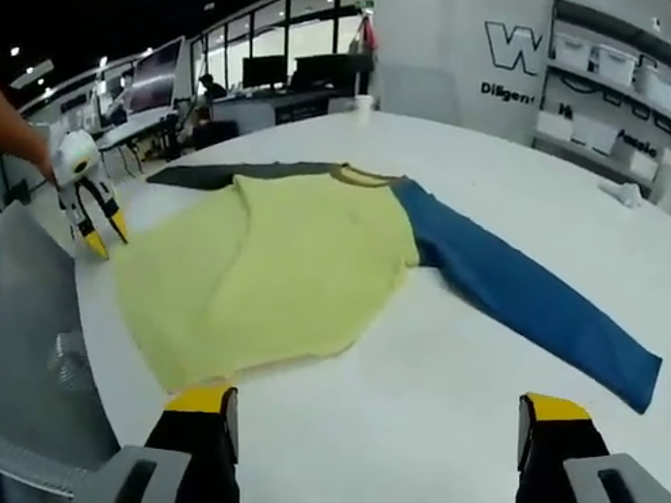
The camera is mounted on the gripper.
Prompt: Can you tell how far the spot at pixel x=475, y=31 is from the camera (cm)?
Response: roughly 178.4 cm

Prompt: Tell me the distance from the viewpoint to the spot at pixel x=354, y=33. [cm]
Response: roughly 295.6 cm

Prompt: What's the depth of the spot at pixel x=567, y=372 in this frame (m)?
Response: roughly 0.162 m

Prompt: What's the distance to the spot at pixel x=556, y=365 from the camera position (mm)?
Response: roughly 170 mm

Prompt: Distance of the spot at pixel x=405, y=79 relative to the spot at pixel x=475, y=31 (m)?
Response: roughly 1.574 m

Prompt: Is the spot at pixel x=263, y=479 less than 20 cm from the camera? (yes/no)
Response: yes

